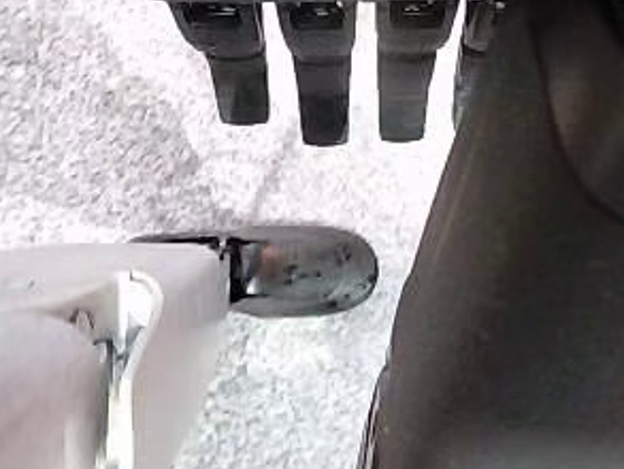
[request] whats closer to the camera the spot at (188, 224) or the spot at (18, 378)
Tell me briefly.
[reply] Should be the spot at (18, 378).
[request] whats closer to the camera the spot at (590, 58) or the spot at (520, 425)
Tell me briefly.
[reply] Should be the spot at (590, 58).
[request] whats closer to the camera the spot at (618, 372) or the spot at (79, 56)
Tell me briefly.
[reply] Should be the spot at (618, 372).
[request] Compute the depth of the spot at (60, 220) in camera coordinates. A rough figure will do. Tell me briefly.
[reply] It's about 51 cm away.
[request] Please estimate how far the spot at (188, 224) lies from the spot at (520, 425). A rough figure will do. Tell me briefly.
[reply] Looks like 47 cm.
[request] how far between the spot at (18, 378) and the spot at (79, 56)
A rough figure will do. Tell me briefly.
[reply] Roughly 43 cm.
